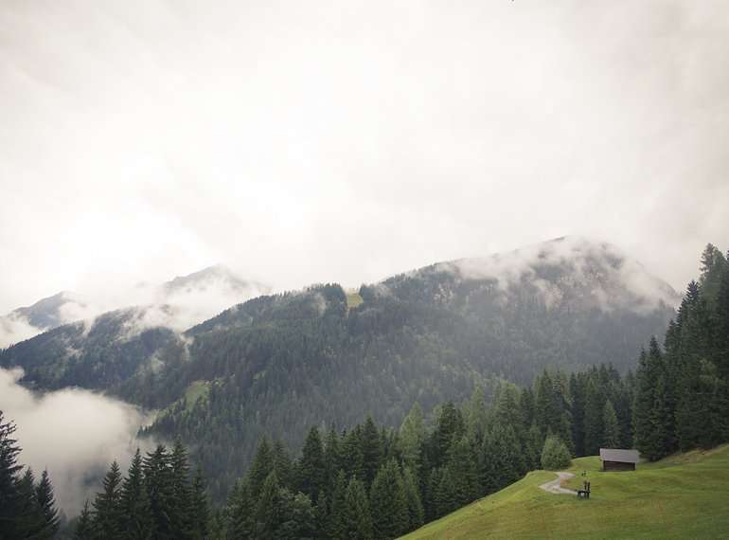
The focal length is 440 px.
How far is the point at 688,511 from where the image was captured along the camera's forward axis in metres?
36.5

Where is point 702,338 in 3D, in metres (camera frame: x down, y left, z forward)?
(11.80, -58.03, 75.94)

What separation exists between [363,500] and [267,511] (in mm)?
15688

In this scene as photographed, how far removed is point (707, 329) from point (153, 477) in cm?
8818

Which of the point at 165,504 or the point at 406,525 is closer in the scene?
the point at 165,504

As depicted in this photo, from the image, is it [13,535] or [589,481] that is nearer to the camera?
[13,535]

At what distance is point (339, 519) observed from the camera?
72500 mm

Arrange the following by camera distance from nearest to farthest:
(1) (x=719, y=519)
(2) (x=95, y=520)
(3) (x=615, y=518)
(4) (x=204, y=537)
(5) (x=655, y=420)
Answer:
1. (1) (x=719, y=519)
2. (3) (x=615, y=518)
3. (2) (x=95, y=520)
4. (4) (x=204, y=537)
5. (5) (x=655, y=420)

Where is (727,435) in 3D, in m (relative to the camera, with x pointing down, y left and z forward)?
(23.74, -52.17, 63.47)

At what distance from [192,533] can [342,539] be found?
25.4 metres

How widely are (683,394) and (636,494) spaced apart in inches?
1413

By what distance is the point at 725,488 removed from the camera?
1667 inches

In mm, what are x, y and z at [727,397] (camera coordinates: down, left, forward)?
(18703, -53328, 64875)

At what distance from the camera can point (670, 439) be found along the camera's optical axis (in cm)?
7481

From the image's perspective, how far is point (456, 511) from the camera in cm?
7775

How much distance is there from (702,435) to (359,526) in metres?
54.7

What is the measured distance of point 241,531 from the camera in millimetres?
71562

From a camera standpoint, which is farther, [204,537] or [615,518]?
[204,537]

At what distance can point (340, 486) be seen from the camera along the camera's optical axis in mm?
75688

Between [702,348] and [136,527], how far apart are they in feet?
294

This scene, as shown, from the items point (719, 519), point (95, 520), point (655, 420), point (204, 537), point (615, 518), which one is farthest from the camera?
point (655, 420)

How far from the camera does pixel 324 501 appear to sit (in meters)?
76.7

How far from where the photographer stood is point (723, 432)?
6366cm
